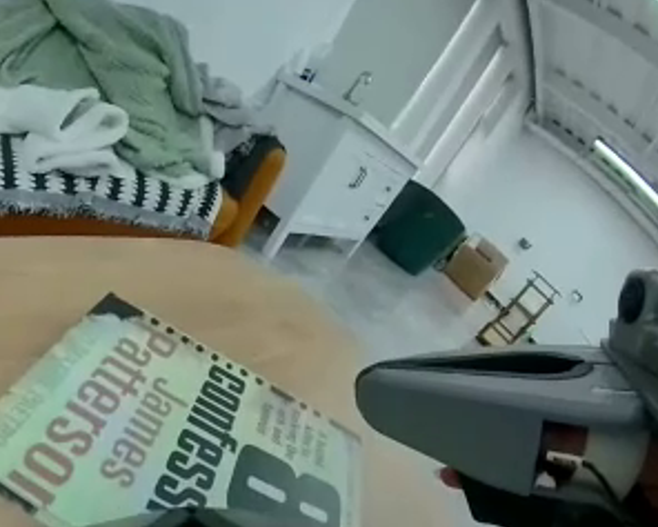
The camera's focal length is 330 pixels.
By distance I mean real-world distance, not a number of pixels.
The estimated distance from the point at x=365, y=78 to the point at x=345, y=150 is 0.69 meters.
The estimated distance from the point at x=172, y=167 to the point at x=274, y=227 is 1.01 meters.
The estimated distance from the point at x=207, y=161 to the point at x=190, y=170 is 0.06 meters.
